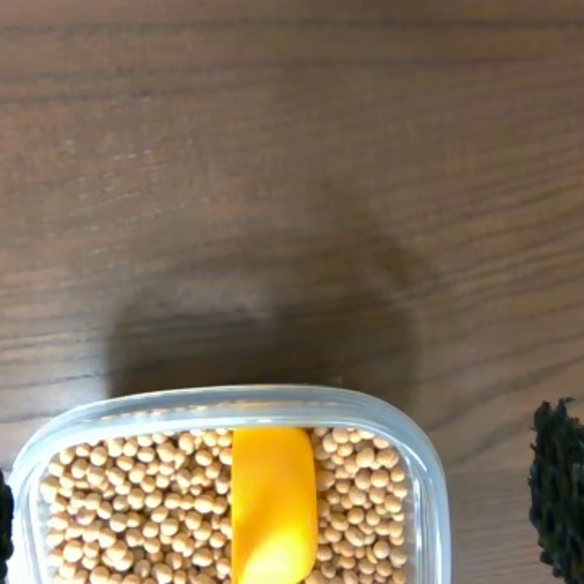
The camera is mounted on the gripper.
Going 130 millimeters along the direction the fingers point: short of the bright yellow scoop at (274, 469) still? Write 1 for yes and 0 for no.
0
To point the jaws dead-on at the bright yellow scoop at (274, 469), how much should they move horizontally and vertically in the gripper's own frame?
right: 9 millimeters, then down: 66 millimeters
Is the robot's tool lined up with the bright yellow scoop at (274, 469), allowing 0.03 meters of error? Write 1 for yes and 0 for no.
0
